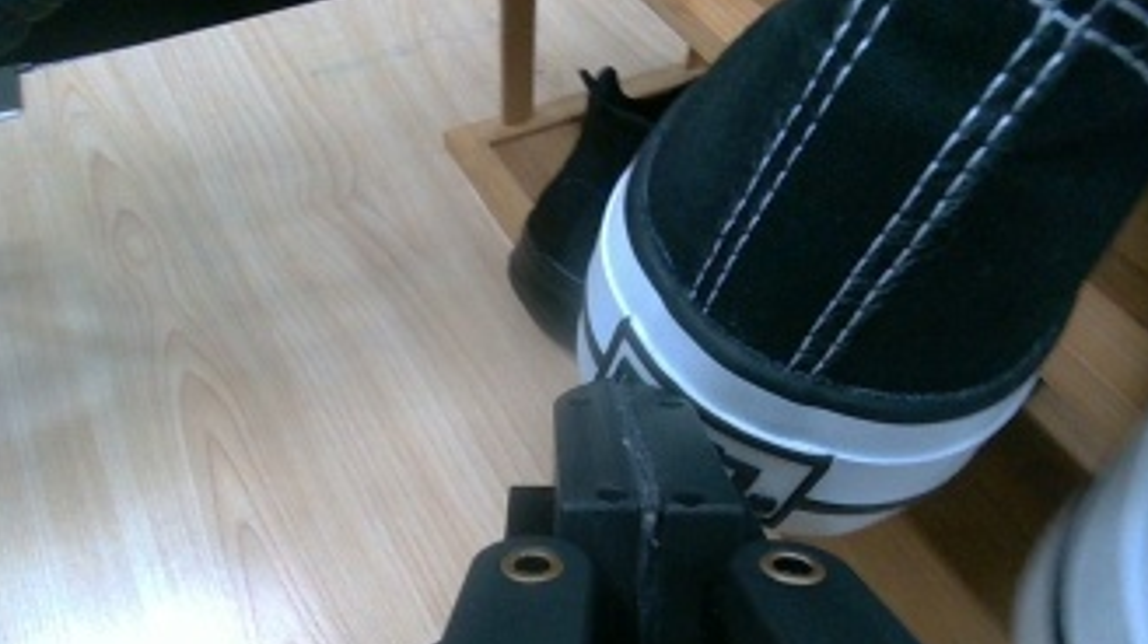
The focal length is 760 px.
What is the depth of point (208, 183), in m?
0.436
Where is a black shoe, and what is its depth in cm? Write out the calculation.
Location: (551, 253)
Edges: (532, 315), (625, 96)
Size in pixels = √((625 - 532)² + (315 - 96)²) = 238 px
Physical size ≈ 10.9 cm
Distance = focal length × physical size / size in pixels = 760 × 10.9 / 238 = 34.8 cm
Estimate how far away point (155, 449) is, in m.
0.345
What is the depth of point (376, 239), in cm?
42.0
